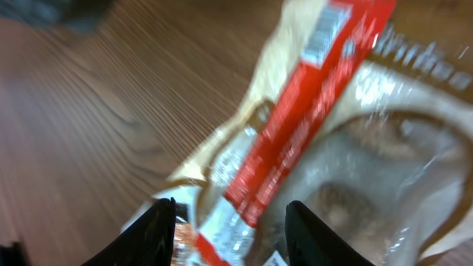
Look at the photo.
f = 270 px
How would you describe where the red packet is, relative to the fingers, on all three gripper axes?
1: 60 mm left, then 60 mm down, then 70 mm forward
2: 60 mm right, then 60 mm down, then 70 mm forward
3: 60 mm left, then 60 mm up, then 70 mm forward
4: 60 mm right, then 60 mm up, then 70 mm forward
4: 60 mm right, then 60 mm up, then 70 mm forward
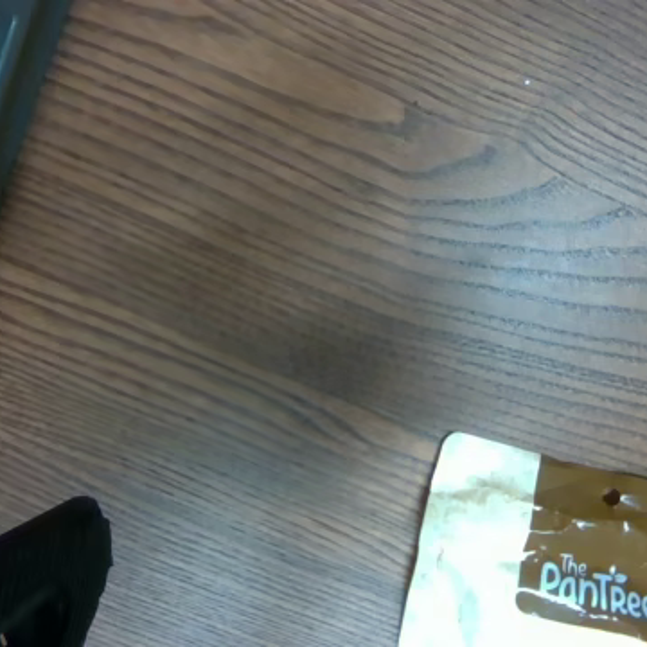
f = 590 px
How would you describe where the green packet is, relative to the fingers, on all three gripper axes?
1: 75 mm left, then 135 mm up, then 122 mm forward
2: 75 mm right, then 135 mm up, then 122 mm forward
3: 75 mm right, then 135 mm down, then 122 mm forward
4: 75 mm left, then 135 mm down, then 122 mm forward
3: 75 mm right, then 135 mm down, then 122 mm forward
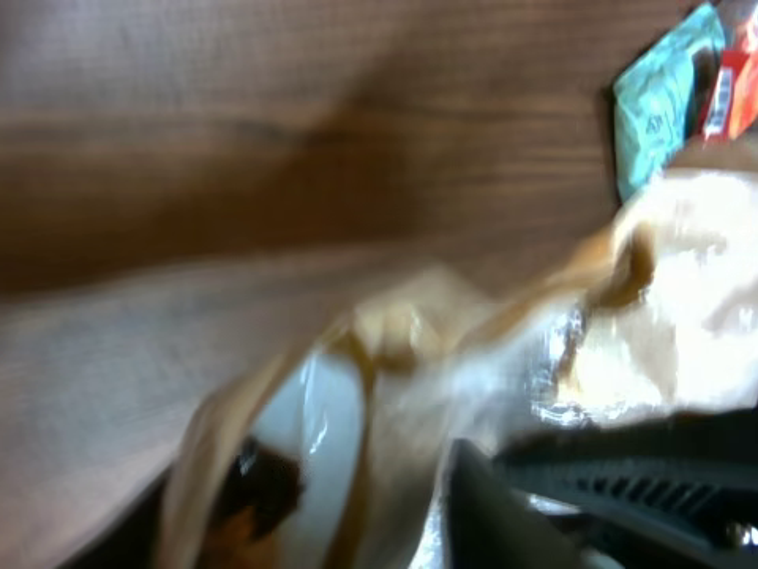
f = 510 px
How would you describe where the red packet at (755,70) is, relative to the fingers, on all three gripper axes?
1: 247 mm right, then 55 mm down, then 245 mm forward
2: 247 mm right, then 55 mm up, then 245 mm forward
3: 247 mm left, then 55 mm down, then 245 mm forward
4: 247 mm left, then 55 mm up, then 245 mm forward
2: 247 mm right, then 55 mm up, then 245 mm forward
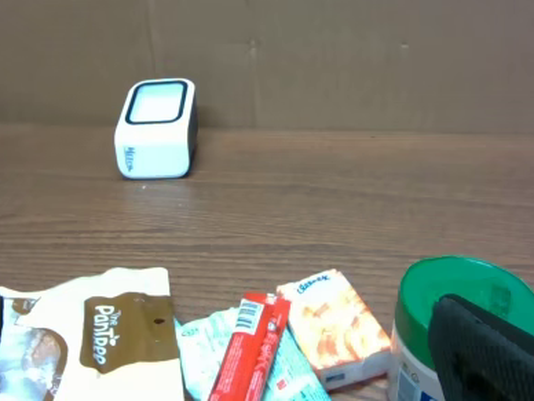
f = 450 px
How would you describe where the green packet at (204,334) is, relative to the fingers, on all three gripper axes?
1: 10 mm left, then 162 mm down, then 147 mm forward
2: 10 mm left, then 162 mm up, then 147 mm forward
1: 10 mm left, then 162 mm down, then 147 mm forward
